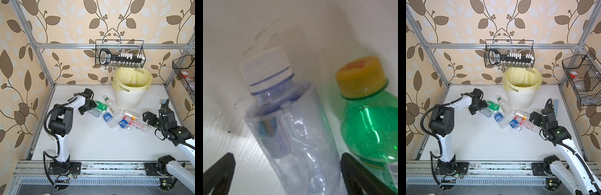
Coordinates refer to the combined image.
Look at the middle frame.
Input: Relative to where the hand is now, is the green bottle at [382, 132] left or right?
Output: right
